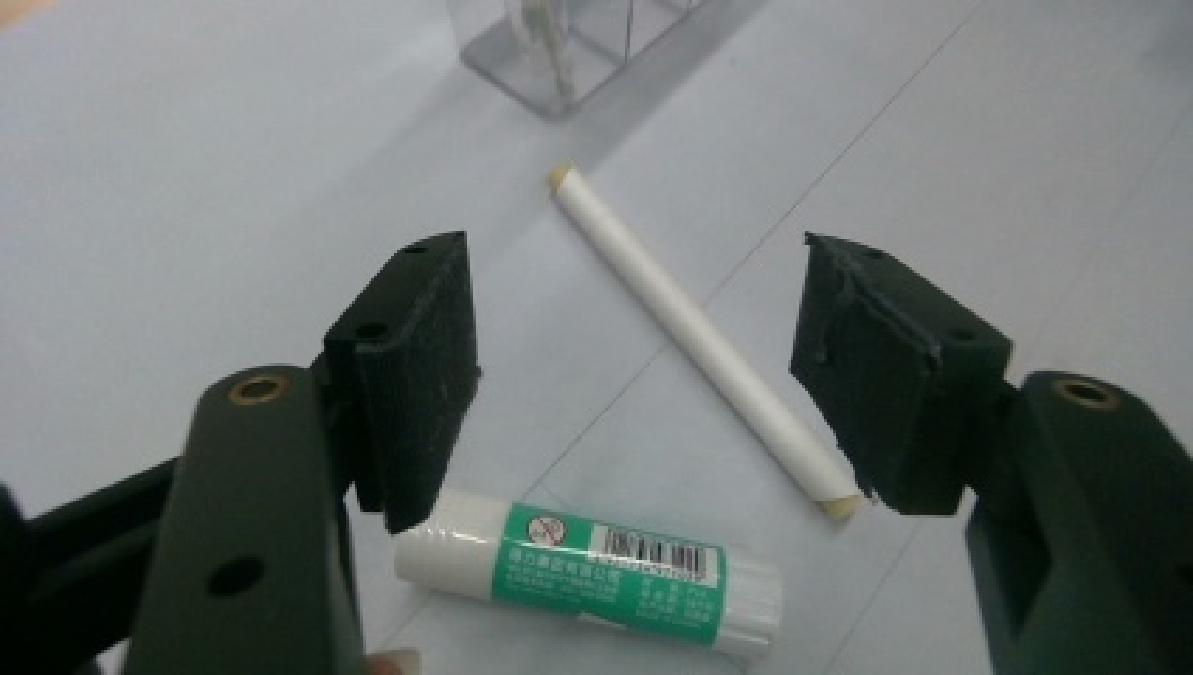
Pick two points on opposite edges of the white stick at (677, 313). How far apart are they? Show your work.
Actual span ~ 14.7 cm
Opposite edges: (552, 170), (852, 513)
Apparent span = sqrt((852 - 552)**2 + (513 - 170)**2) = 456 px
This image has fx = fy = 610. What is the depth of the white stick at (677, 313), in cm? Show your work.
Distance = focal length * actual span / apparent span = 610 * 14.7 / 456 = 19.7 cm
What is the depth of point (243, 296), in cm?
20.6
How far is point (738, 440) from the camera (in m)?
0.19
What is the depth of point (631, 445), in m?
0.19
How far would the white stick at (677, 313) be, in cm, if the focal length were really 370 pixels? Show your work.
Distance = focal length * actual span / apparent span = 370 * 14.7 / 456 = 11.9 cm
